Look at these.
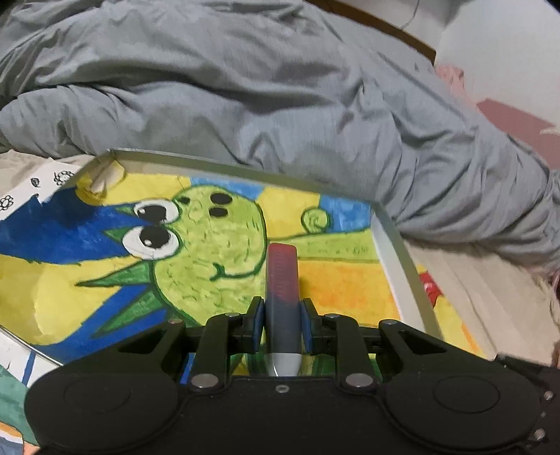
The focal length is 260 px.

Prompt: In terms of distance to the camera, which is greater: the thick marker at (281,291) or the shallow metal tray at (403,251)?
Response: The shallow metal tray

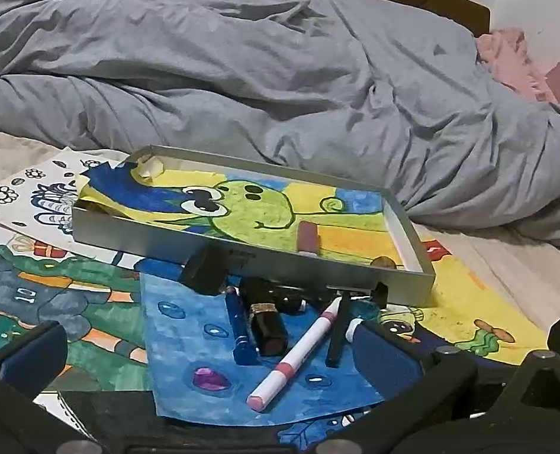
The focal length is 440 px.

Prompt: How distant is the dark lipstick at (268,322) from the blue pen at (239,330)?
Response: Roughly 22 mm

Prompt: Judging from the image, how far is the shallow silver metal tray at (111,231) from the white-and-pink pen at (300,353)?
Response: Roughly 211 mm

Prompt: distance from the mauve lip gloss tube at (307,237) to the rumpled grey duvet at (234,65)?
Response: Roughly 320 mm

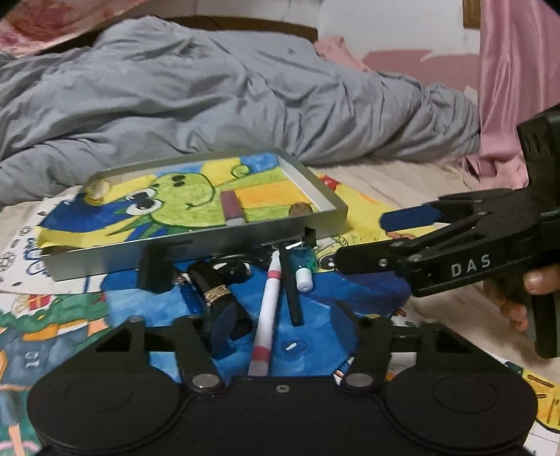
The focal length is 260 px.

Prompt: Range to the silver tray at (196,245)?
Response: Roughly 244 mm

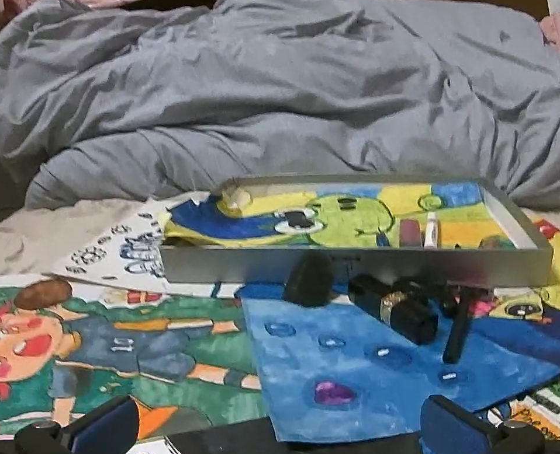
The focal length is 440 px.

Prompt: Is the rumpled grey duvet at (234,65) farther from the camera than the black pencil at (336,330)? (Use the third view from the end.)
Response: Yep

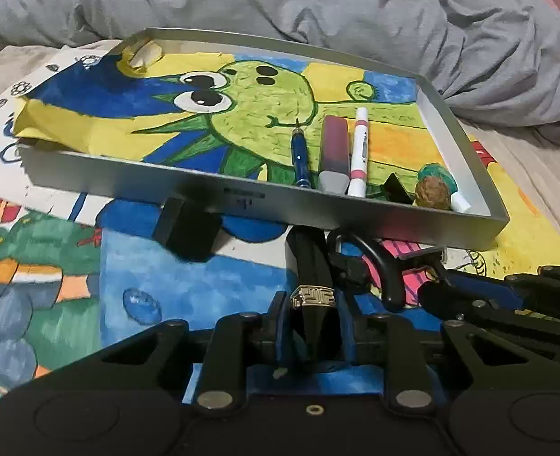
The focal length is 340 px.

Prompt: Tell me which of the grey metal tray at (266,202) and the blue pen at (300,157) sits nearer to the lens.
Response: The grey metal tray

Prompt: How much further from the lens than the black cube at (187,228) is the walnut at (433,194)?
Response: Roughly 43 mm

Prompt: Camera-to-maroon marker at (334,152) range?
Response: Roughly 247 mm

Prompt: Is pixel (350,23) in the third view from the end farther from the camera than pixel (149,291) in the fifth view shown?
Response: Yep

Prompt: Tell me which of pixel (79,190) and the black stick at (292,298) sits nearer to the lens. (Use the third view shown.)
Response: The black stick at (292,298)

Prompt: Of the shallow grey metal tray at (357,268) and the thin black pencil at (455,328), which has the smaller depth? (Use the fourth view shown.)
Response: The thin black pencil

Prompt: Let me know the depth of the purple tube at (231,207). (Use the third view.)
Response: Roughly 314 mm

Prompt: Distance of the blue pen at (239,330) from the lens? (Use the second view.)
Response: Roughly 319 mm

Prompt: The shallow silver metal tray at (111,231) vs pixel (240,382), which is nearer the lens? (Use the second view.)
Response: Pixel (240,382)

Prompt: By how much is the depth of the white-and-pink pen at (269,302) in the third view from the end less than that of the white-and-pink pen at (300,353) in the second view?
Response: 101 mm

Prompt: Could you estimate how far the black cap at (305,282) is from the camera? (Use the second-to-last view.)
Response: Roughly 340 mm

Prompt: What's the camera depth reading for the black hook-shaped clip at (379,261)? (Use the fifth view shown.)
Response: Roughly 191 mm

